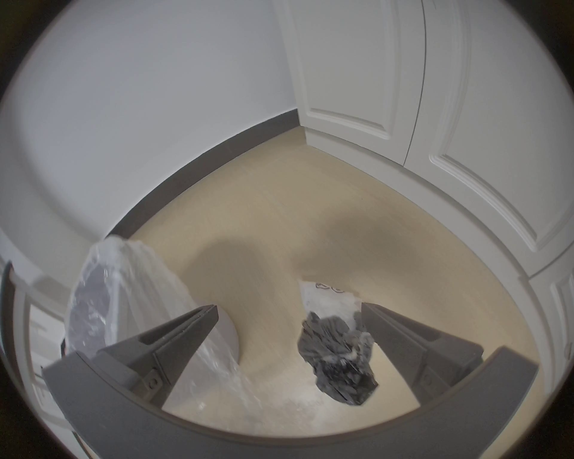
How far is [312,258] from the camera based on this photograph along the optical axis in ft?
1.054

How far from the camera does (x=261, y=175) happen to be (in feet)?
1.724

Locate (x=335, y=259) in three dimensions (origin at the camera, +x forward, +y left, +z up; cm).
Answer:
(30.8, -9.9, -6.0)

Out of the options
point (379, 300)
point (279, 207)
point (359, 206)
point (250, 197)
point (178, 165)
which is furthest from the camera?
point (178, 165)

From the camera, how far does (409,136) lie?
0.769 ft

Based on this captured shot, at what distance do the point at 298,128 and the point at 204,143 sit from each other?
0.453 metres

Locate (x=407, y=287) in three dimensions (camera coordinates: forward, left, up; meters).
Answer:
(0.240, -0.231, -0.110)

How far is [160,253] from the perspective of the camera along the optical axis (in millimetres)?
429

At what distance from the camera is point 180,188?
585mm

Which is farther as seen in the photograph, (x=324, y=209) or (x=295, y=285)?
(x=324, y=209)

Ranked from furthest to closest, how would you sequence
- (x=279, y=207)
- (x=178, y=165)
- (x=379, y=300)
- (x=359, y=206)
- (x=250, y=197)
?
(x=178, y=165)
(x=250, y=197)
(x=279, y=207)
(x=359, y=206)
(x=379, y=300)

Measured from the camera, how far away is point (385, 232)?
12.36 inches

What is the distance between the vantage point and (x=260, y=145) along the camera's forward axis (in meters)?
0.668

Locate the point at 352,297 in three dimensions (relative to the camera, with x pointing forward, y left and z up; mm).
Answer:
(226, -106, -108)

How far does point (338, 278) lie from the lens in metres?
0.285

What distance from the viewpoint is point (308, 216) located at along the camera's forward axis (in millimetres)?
383

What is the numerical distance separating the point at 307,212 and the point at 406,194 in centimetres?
27.0

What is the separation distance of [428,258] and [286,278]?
0.309m

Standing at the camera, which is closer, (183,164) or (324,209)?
(324,209)

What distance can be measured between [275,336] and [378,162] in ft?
1.545

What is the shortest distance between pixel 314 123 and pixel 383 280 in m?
0.495

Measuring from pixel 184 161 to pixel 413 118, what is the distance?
2.451 ft

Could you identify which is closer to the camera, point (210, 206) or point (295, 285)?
point (295, 285)
